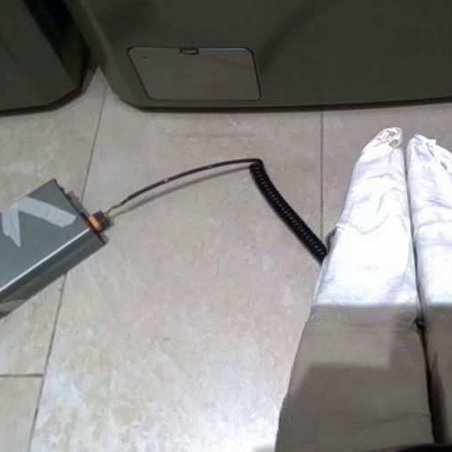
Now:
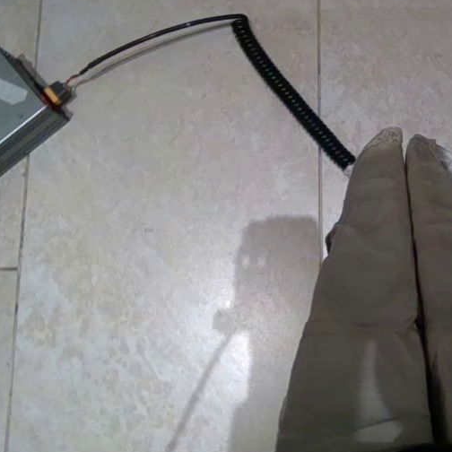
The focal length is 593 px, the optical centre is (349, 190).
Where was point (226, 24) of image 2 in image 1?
[244, 167]
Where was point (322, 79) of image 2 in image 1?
[324, 211]
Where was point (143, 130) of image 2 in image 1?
[168, 252]
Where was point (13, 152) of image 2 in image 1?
[54, 268]
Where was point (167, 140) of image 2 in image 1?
[188, 261]
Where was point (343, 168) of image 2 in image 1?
hidden
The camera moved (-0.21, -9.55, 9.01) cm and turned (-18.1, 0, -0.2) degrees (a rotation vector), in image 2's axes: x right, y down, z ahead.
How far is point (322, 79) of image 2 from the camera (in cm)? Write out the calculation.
Match in image 1: (324, 211)
Lens distortion: small
Without the rotation = (324, 211) rotated by (18.1, 0, 0.2) degrees = (323, 19)
Shift in y = 19 − 79 = -60 px
Pixels from centre = 19 − 190 = -171 px
Depth = (focal length × move down − pixels from centre × move ahead) / shift = (593 × (-9.55) − (-171) × 9.01) / (-60) = (-5663.15 − (-1540.71)) / (-60) = -4122.44 / (-60) = 68.7 cm
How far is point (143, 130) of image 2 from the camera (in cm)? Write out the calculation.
Match in image 1: (168, 252)
Lens distortion: small
Without the rotation = (168, 252) rotated by (18.1, 0, 0.2) degrees = (165, 62)
Shift in y = 62 − 130 = -68 px
Pixels from centre = 62 − 190 = -128 px
Depth = (focal length × move down − pixels from centre × move ahead) / shift = (593 × (-9.55) − (-128) × 9.01) / (-68) = (-5663.15 − (-1153.28)) / (-68) = -4509.87 / (-68) = 66.3 cm
